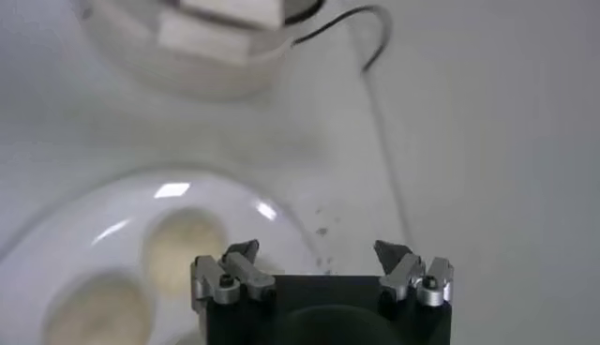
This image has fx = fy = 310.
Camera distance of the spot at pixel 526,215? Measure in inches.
15.6 inches
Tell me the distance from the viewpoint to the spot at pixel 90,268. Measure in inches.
11.2 inches
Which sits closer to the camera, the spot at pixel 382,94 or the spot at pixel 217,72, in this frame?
the spot at pixel 217,72
